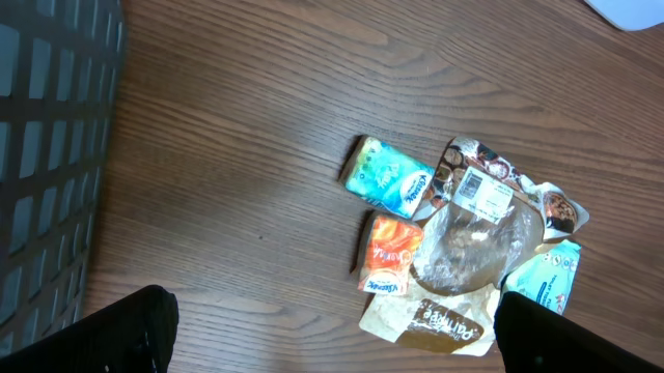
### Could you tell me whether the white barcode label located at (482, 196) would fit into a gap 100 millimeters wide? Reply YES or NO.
YES

